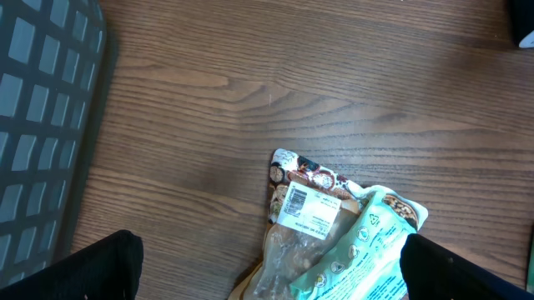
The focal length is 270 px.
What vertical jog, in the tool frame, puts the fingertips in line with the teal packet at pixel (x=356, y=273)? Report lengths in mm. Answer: down by 116
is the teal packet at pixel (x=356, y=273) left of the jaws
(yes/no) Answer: No.
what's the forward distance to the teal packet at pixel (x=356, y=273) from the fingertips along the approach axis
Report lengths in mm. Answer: 84
